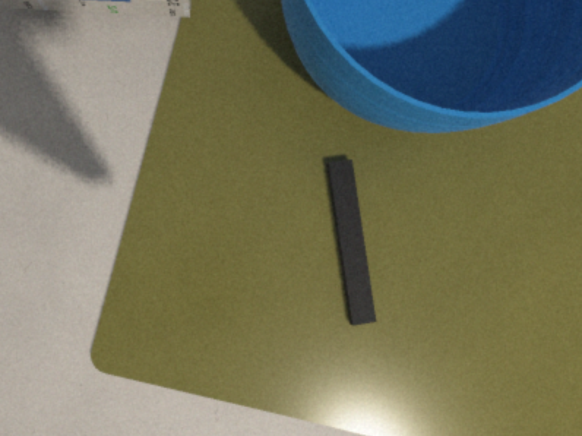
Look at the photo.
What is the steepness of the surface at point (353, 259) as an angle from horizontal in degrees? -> 0
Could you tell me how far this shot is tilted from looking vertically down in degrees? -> 10
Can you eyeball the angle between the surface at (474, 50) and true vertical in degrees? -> 90
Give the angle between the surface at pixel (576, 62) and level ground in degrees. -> 86
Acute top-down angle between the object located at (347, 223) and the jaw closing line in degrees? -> 82
